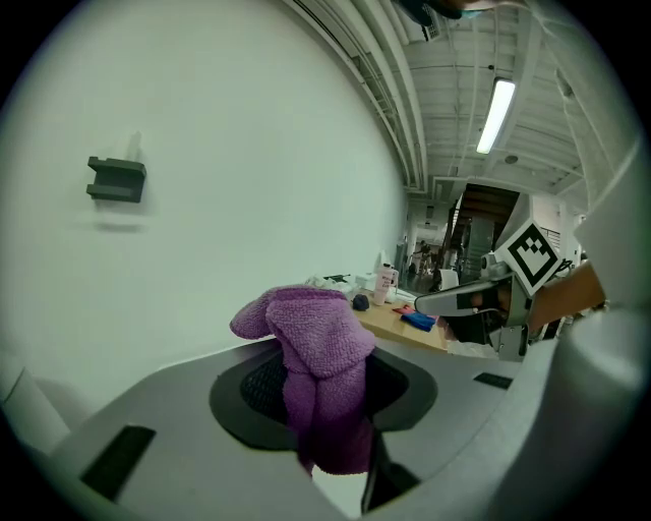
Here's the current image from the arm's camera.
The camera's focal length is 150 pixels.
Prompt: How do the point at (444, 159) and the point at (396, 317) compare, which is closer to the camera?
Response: point at (396, 317)

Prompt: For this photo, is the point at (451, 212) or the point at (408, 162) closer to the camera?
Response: point at (408, 162)

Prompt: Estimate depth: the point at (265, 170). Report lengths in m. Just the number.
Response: 0.57

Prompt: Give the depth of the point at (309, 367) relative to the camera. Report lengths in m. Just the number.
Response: 0.07

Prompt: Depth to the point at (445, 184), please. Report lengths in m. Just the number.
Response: 2.50

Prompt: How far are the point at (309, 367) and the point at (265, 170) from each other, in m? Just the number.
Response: 0.71

